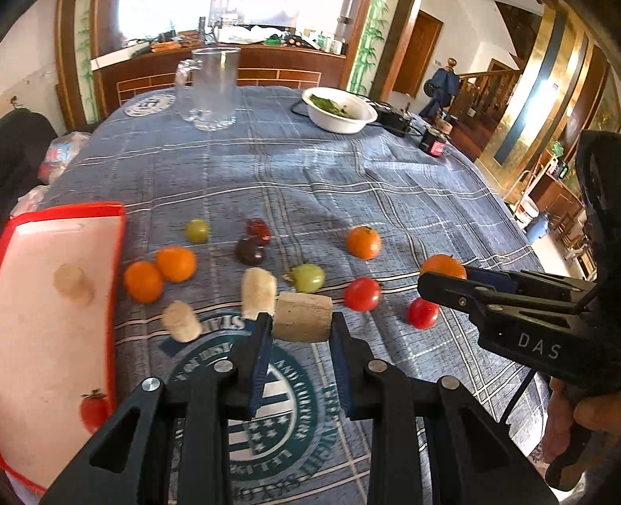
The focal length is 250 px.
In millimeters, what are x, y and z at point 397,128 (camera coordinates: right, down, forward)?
(208, -293, 503)

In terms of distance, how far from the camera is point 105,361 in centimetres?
11.7

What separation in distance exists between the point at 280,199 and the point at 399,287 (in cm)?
16.5

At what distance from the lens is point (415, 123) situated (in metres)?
0.540

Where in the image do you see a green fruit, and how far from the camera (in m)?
(308, 278), 0.211 m

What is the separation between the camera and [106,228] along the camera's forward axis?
0.202 m

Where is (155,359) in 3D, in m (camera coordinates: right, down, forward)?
(-0.122, 0.084, 0.153)

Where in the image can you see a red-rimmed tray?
(113, 274)

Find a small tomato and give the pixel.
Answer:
(95,408)

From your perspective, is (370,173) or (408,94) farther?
(408,94)

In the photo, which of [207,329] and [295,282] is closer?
[207,329]

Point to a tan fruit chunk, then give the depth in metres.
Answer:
(302, 322), 0.109 metres

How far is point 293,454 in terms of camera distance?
0.135 metres

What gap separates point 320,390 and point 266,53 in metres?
1.154

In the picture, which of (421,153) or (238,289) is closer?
(238,289)

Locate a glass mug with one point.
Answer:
(212,89)

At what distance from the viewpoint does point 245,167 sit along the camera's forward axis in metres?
0.303

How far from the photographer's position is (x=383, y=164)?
393mm

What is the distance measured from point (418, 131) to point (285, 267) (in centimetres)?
52.0

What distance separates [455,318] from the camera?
0.778 feet

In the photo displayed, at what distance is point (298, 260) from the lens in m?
0.242

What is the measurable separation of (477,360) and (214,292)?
0.285 m
